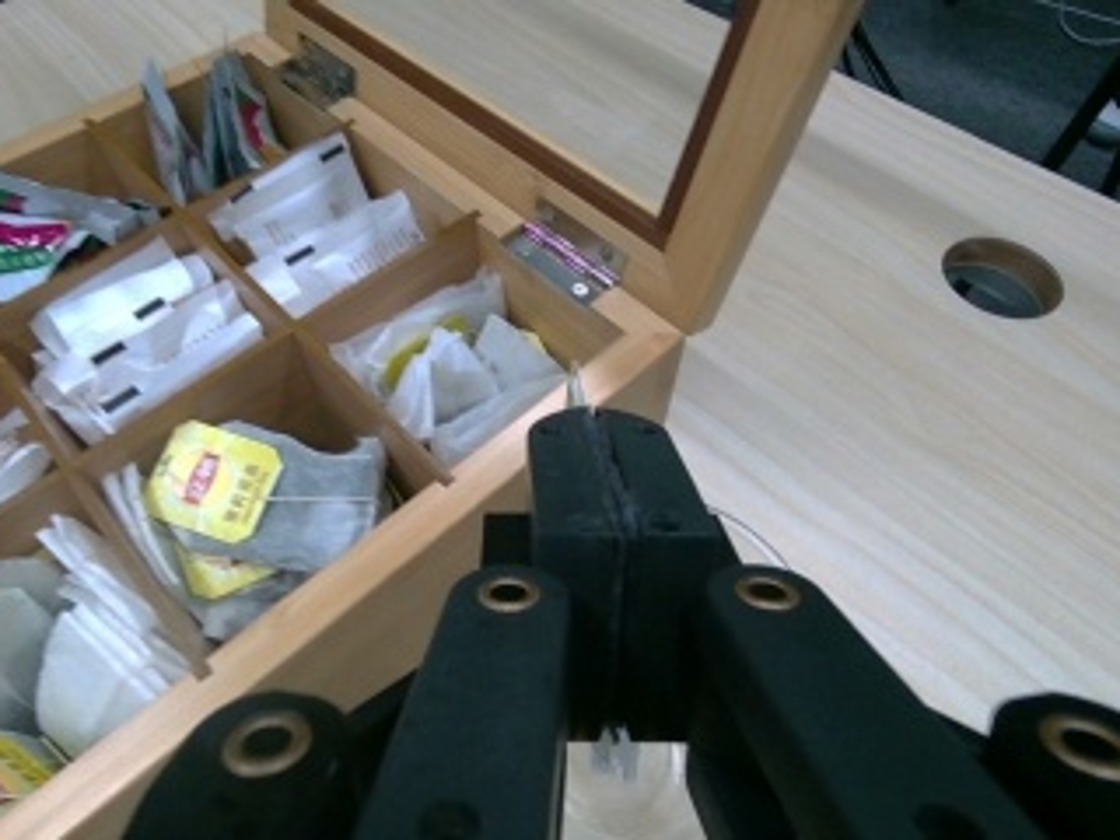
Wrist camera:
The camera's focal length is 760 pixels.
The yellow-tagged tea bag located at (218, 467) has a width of 3.1 cm.
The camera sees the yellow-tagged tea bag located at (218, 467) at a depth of 20.7 cm.
